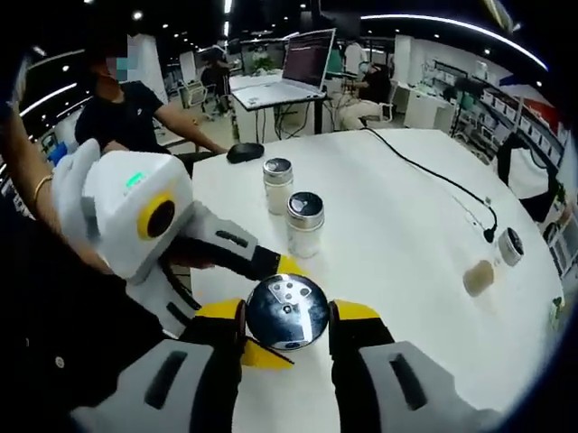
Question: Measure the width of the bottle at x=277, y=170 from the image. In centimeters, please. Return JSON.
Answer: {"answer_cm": 4.1}

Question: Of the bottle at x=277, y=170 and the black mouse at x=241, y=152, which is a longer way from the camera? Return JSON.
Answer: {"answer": "black mouse"}

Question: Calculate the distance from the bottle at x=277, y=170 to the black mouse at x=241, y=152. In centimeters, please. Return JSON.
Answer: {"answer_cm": 23.0}

